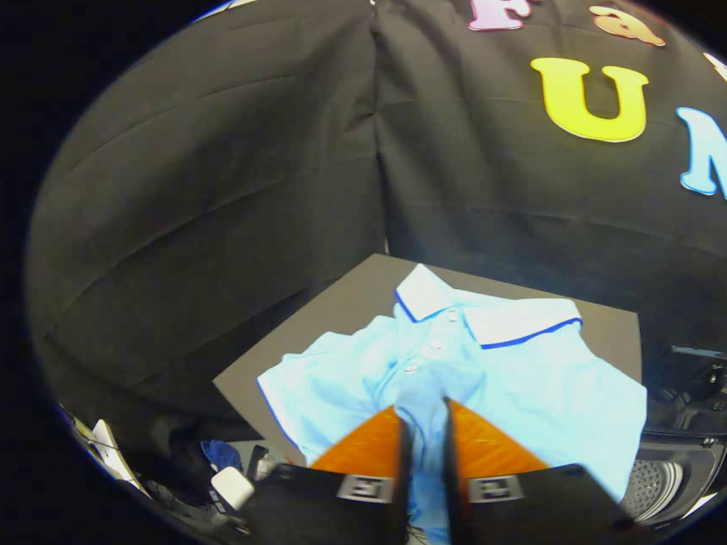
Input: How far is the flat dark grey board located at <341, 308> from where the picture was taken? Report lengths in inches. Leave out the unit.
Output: 13.9
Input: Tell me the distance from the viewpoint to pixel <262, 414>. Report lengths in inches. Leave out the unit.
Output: 8.8
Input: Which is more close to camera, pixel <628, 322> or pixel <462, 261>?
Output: pixel <628, 322>
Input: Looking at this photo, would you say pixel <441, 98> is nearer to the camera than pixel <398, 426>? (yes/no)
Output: No.
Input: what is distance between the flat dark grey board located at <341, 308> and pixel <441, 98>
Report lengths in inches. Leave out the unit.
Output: 29.2
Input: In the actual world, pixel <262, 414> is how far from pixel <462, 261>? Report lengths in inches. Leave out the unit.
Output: 32.6
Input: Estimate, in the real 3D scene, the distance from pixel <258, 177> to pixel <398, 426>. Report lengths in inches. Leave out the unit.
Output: 28.6
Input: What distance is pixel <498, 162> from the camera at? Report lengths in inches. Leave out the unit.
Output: 26.8
